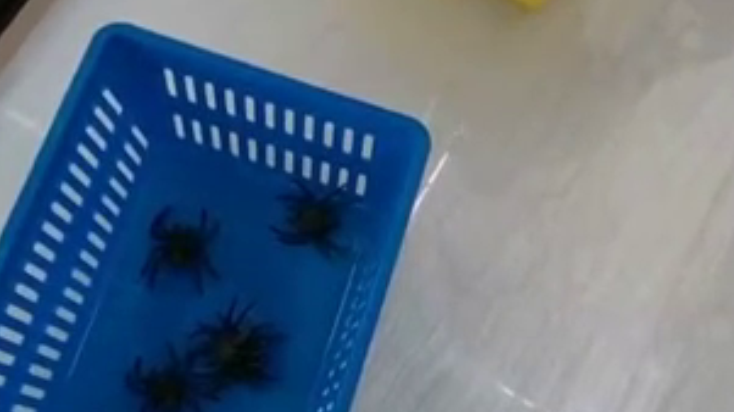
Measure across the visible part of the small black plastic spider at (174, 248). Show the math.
Actual span ≈ 2.1 cm
Opposite edges: (153, 247), (212, 250)
Span in the image = √((212 − 153)² + (250 − 247)²) = 59 px
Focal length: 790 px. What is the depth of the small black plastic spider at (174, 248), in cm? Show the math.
Depth = focal length × actual span / span in the image = 790 × 2.1 / 59 = 28.1 cm
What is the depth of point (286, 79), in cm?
26.2
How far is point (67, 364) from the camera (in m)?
0.28
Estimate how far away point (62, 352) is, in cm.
27.5
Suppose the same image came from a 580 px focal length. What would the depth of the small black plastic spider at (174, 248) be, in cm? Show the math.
Depth = focal length × actual span / span in the image = 580 × 2.1 / 59 = 20.6 cm
